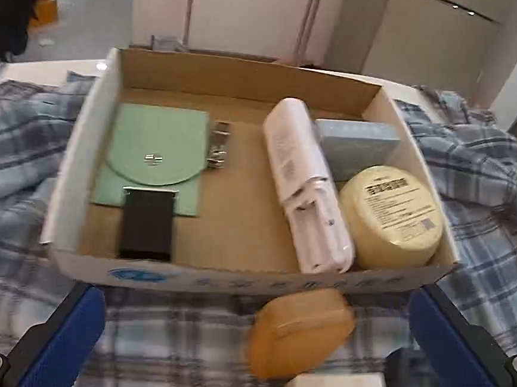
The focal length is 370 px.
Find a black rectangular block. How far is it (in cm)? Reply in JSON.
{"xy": [146, 223], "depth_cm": 18.7}
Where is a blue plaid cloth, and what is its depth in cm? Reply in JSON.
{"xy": [163, 374], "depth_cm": 16.3}
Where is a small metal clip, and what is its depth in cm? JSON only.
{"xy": [219, 147], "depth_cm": 27.0}
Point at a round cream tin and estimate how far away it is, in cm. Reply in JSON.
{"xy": [392, 216], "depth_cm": 20.5}
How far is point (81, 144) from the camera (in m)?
0.205
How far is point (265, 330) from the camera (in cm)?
14.5
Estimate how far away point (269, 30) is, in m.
1.618
